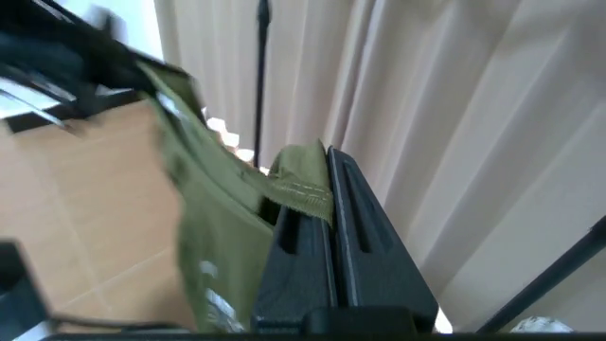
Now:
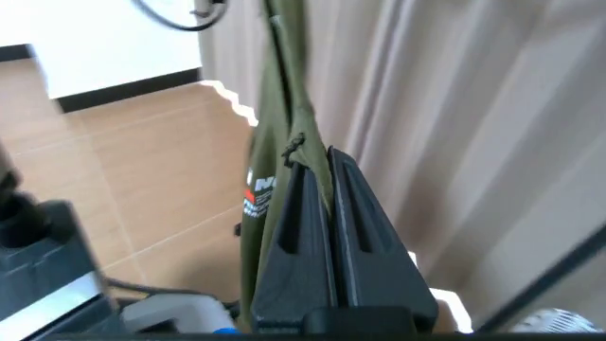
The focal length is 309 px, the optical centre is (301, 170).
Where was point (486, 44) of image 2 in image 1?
[456, 54]
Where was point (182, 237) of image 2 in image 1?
[151, 263]
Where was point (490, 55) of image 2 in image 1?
[461, 66]
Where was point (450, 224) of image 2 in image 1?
[428, 234]
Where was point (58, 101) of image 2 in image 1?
[6, 121]
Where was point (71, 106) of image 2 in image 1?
[21, 126]
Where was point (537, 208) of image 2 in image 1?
[513, 216]
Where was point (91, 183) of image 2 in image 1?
[46, 210]
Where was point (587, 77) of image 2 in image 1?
[553, 86]
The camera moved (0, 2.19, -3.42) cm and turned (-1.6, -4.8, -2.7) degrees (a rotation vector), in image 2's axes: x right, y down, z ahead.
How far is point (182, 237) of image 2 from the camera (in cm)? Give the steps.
Match in image 1: (151, 263)
Lens distortion: small
Corrected for the turn = (151, 263) rotated by (1.6, 4.8, 2.7) degrees = (179, 244)
Parallax in y = 244 - 237 = 7 px, too small to triangulate
Depth: about 110.0 cm
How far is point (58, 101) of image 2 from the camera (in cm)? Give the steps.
Match in image 1: (6, 121)
Lens distortion: small
Corrected for the turn = (6, 121) rotated by (1.6, 4.8, 2.7) degrees = (53, 104)
Parallax in x = 53 - 58 = -5 px, too small to triangulate
Depth: about 155.4 cm
